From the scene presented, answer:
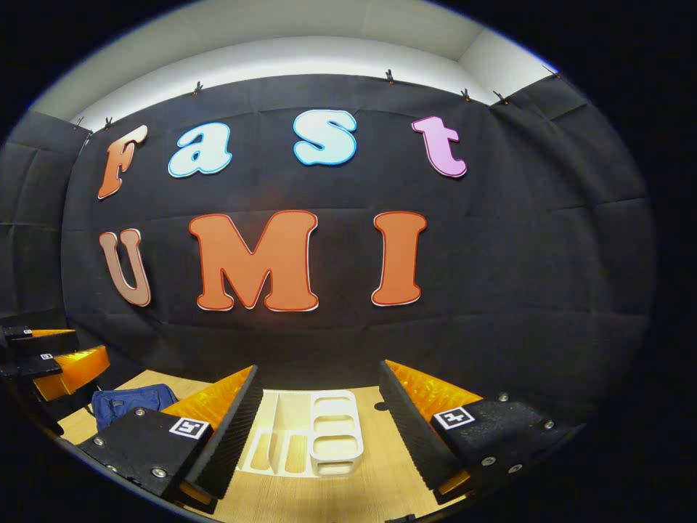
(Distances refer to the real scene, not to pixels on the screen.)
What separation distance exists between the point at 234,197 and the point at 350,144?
0.403 meters

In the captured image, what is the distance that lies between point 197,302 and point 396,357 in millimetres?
711

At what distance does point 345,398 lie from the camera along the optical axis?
48.5 cm

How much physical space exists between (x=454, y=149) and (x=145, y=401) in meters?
1.413

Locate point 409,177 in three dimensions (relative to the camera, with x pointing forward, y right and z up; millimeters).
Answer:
(700, 207, 307)

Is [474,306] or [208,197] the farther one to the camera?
[474,306]

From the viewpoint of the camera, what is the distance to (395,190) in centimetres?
69.4

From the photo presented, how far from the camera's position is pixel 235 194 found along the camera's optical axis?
0.592m

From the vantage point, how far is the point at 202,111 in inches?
20.70

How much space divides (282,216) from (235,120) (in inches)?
16.56

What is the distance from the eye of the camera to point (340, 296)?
2.267 feet

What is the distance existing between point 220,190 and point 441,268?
76.1cm

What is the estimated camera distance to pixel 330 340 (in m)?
0.704

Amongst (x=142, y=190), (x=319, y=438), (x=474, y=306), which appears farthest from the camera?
(x=474, y=306)

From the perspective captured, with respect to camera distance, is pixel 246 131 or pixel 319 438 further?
pixel 246 131

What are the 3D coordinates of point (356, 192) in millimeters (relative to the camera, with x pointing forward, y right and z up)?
(669, 28, 231)

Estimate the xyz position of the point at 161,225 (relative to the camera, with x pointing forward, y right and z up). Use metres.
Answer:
(0.545, -0.574, 0.136)

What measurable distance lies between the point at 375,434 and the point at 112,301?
3.443 feet

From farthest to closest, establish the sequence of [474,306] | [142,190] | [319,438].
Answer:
1. [474,306]
2. [142,190]
3. [319,438]

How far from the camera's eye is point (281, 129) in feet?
1.964

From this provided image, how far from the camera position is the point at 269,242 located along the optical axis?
62.4 cm

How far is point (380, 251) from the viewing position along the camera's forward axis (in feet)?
2.300

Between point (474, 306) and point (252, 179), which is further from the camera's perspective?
point (474, 306)
